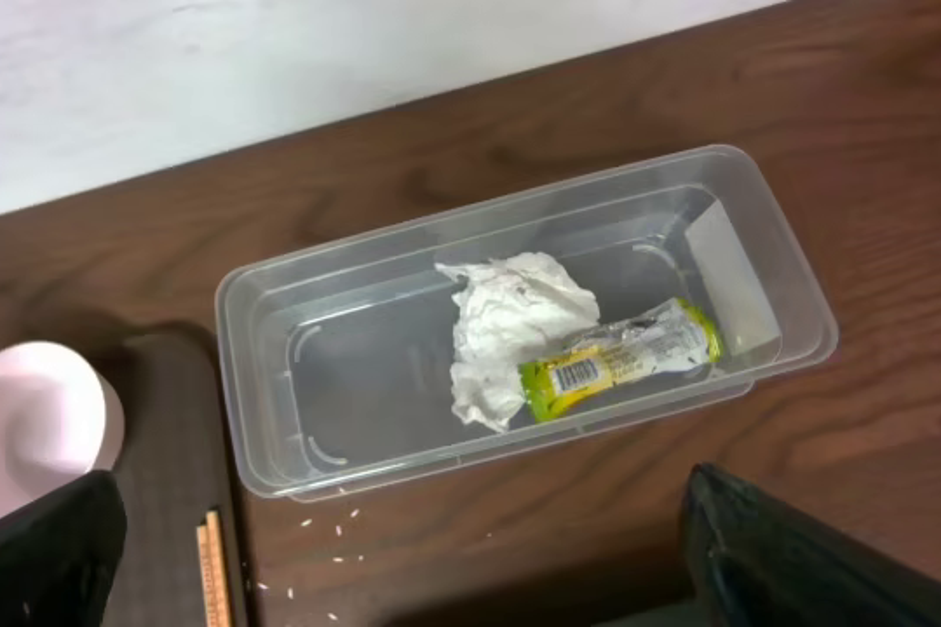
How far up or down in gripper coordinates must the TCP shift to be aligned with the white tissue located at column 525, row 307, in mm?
down by 84 mm
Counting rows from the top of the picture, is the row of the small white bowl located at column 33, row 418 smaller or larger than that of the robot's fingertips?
smaller
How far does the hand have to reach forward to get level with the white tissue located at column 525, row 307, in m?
0.274 m
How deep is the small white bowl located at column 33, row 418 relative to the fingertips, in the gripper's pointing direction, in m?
0.269 m
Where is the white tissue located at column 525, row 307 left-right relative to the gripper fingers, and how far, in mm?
right by 88 mm
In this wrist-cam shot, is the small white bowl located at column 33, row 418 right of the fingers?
no
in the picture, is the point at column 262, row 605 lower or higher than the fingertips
lower
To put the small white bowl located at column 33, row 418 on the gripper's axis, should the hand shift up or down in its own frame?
down
